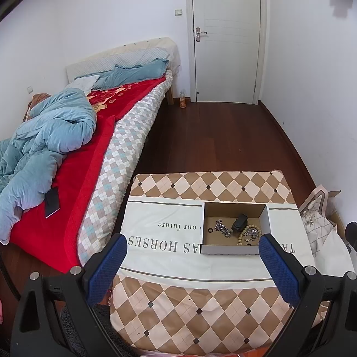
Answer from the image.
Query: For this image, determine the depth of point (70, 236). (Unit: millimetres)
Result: From where the picture was taken, point (70, 236) is about 414 millimetres away.
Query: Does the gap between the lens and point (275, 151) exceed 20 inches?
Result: Yes
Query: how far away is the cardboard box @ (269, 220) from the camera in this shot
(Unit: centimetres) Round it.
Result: The camera is separated from the cardboard box @ (269, 220) by 38 centimetres.
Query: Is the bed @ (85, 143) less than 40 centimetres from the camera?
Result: No
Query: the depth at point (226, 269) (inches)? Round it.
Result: The camera sees point (226, 269) at a depth of 15 inches.
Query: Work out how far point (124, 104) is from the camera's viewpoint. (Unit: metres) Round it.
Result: From the viewpoint of this photo, point (124, 104) is 1.05 metres away.
